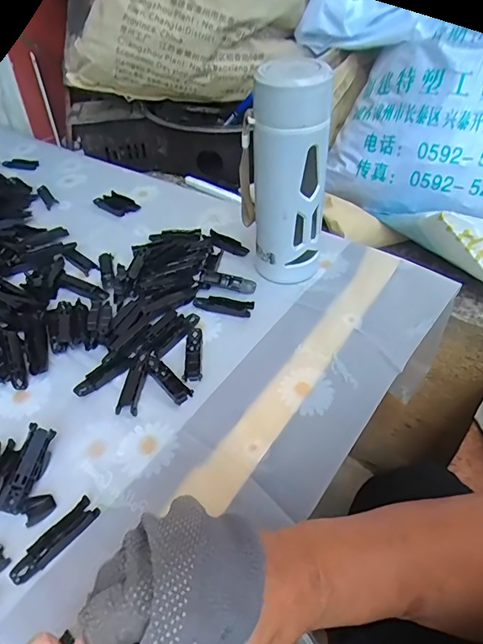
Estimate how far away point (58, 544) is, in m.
0.320
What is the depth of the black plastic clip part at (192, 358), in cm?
43.9
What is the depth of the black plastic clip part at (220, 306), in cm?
48.3
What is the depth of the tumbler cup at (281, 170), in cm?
45.4
